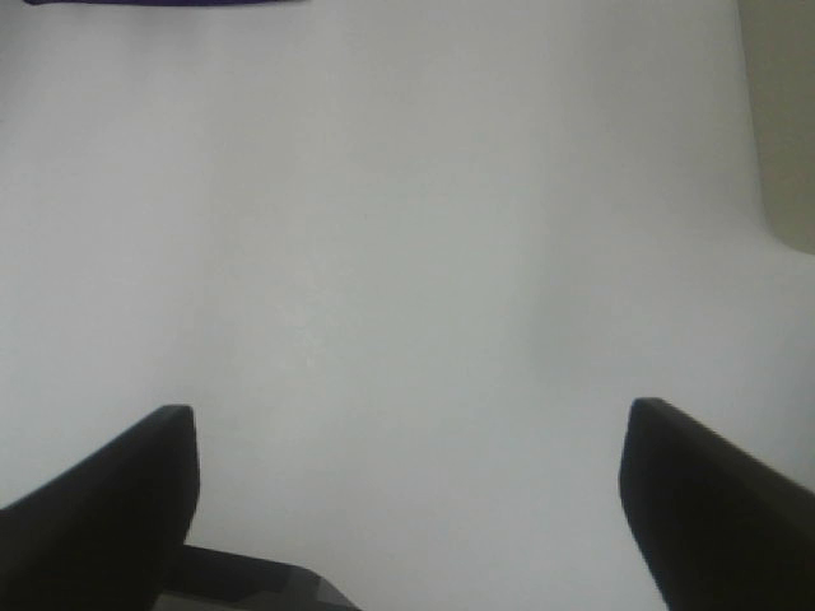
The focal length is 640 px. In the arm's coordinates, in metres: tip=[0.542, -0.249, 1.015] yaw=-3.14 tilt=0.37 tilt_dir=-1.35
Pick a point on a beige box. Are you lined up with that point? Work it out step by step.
Beige box: pixel (785, 115)
Spot straight below the gripper: (433, 331)
Gap right in the image ≈ 0.186 m
Gap up in the image ≈ 0.122 m
Image right, in the arm's axes = (cos(yaw), sin(yaw)) = (cos(-3.14), sin(-3.14)) = (-1.000, -0.002)
Image up, in the arm's axes = (-sin(yaw), cos(yaw)) = (0.002, -1.000)
Move = gap right × image right + gap up × image up = 0.186 × (-1.000, -0.002) + 0.122 × (0.002, -1.000) = (-0.186, -0.122) m
New position = tip + move = (0.542, -0.249) + (-0.186, -0.122) = (0.356, -0.371) m
Length of the move = √((-0.186)² + (-0.122)²) = 0.222 m
Lined up (within 0.02 m)? 0.222 ≥ 0.02, so no
